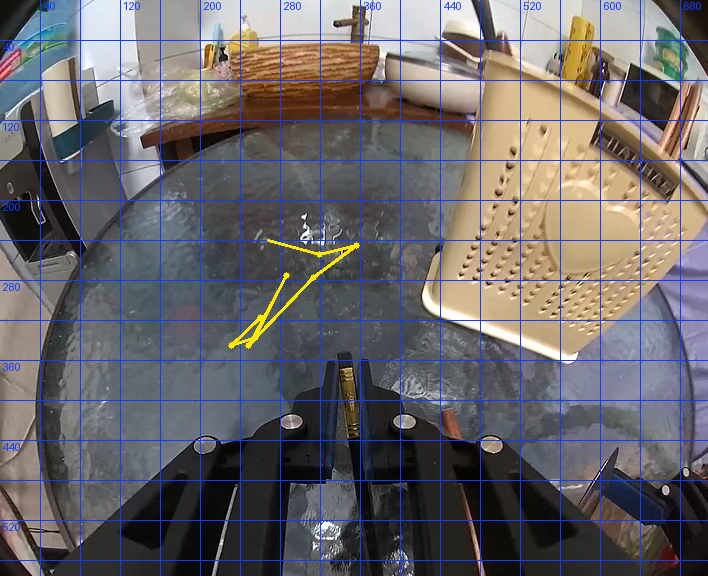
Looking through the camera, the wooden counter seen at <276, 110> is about 19.3 inches away.
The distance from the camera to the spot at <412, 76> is 19.4 inches.
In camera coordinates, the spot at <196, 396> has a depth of 5.4 inches.
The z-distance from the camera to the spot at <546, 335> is 6.2 inches.
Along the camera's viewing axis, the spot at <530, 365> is 6.4 inches out.
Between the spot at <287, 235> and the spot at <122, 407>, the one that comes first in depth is the spot at <122, 407>.
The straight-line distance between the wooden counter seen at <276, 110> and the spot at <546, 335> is 23.6 inches.
